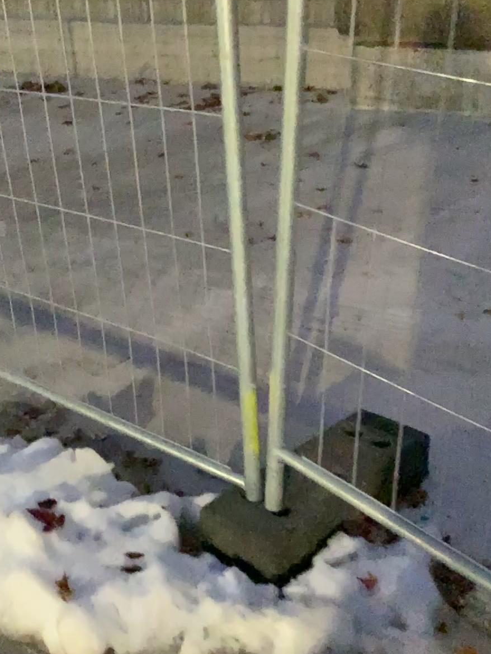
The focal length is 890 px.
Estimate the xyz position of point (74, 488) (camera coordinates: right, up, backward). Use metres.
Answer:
(-0.44, -0.42, -2.27)

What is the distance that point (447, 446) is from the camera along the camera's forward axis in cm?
261

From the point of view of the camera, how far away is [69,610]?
6.31ft

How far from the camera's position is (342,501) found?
6.67 ft

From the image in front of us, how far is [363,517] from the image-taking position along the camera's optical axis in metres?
2.22

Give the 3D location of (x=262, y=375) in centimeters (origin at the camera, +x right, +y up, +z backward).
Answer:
(4, -11, -201)

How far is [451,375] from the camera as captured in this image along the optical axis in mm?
3023

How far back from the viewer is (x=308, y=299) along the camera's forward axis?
3.72m

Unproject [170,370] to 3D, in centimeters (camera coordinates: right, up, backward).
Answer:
(-26, -15, -307)

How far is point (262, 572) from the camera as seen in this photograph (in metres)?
2.05

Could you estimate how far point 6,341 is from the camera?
9.60 ft

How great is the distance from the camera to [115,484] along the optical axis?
7.71 ft
